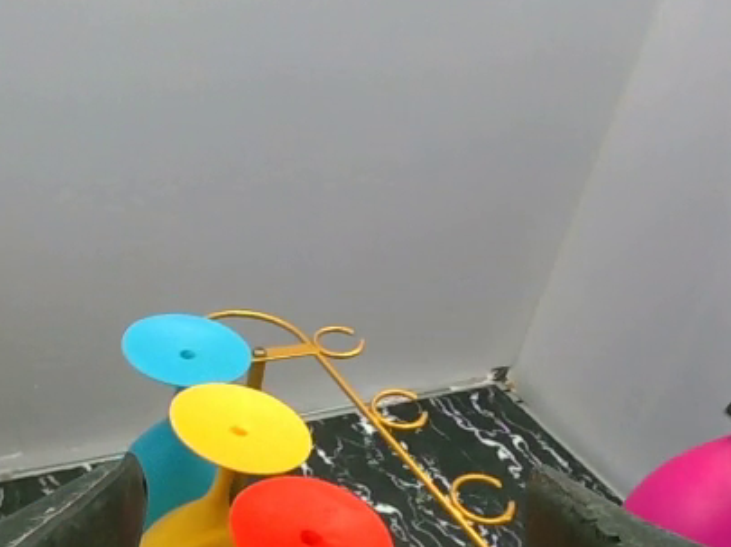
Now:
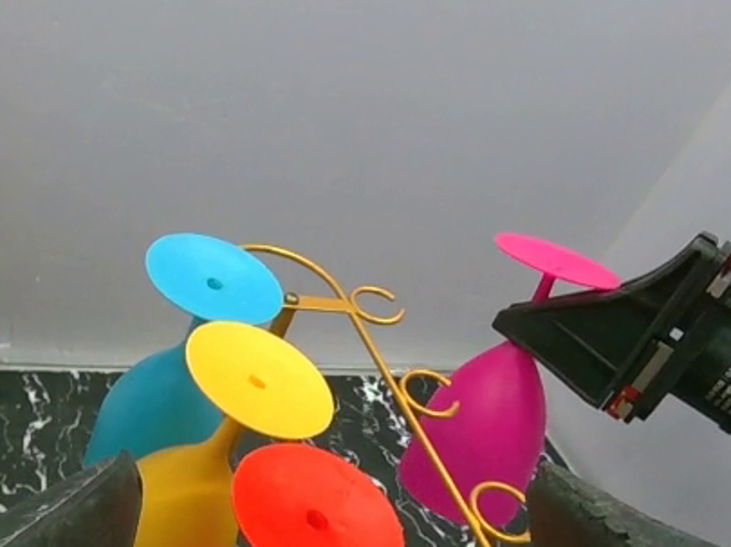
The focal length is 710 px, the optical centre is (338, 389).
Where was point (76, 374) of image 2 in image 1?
[89, 467]
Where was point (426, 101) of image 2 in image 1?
[358, 149]
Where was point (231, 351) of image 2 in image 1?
[211, 408]
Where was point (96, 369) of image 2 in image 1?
[106, 458]
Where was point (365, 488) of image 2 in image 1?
[351, 503]
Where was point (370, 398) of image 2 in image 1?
[370, 432]
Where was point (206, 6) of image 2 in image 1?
[138, 111]
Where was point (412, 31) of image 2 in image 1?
[329, 91]
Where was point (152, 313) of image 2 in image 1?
[148, 396]
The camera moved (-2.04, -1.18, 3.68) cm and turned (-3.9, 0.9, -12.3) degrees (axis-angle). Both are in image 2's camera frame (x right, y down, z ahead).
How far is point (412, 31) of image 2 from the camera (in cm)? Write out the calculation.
In image 1: (329, 91)
Lens distortion: small
Without the rotation = (329, 91) rotated by (3.9, -0.9, 12.3) degrees = (388, 37)
Disparity in x = 388 − 412 = -24 px
Pixels from centre = 388 − 338 = 50 px
Depth = (focal length × move right − pixels from centre × move ahead) ÷ disparity = (710 × (-2.04) − 50 × 3.68) ÷ (-24) = (-1448.4 − 184) ÷ (-24) = -1632.4 ÷ (-24) = 68.0 cm
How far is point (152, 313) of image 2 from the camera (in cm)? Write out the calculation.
In image 1: (148, 396)
Lens distortion: small
Without the rotation = (148, 396) rotated by (3.9, -0.9, 12.3) degrees = (143, 306)
Disparity in x = 143 − 152 = -9 px, too small to triangulate
Depth by eye ≈ 78.7 cm
